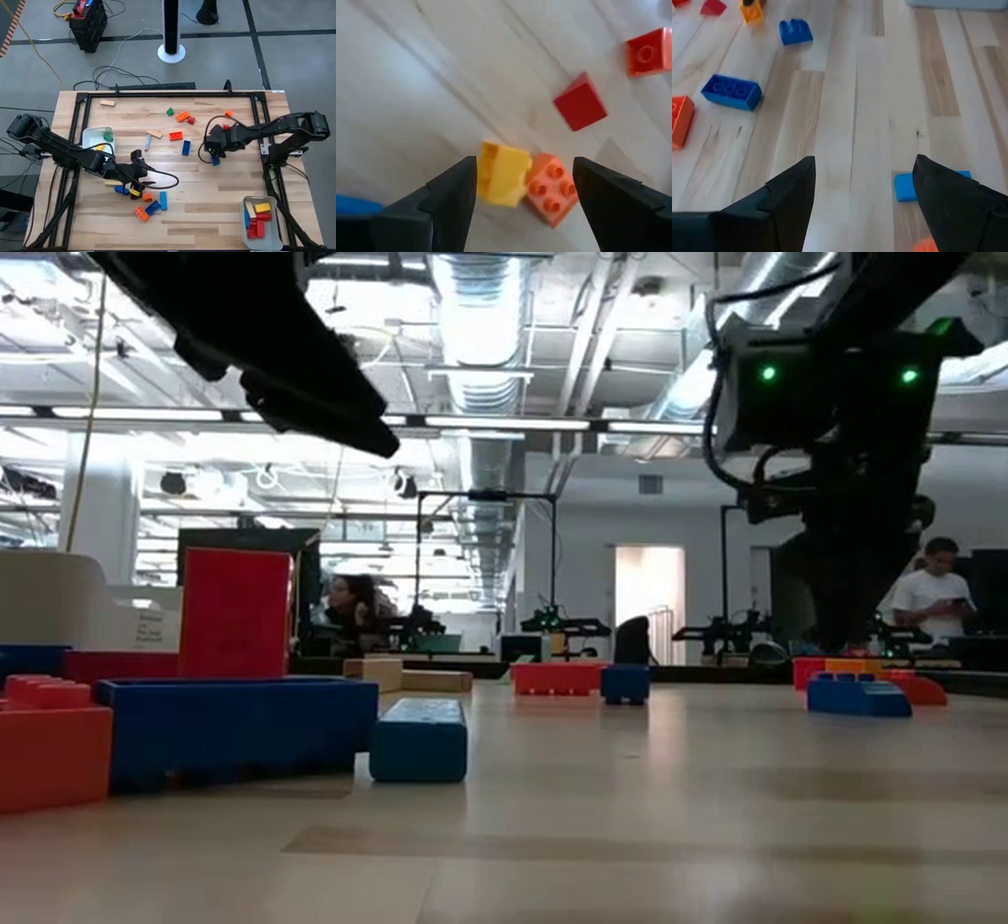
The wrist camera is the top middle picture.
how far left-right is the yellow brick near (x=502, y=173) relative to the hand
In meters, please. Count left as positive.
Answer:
+0.014
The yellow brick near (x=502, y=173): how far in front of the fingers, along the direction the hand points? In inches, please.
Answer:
0.4
